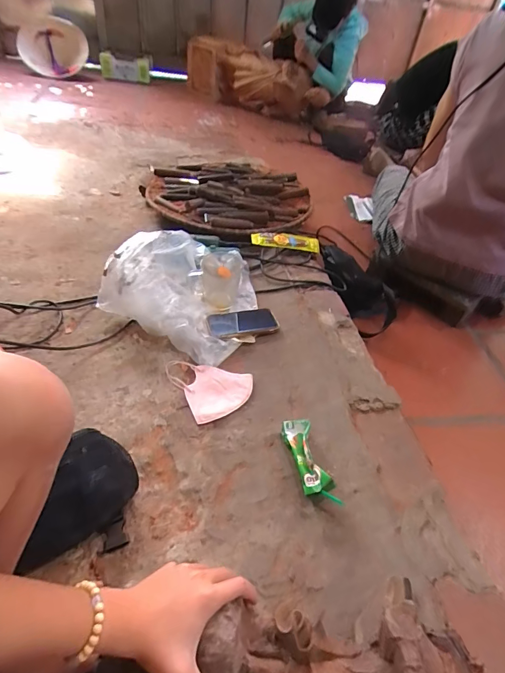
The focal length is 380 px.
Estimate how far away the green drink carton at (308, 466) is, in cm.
57.5
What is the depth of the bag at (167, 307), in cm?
81.3
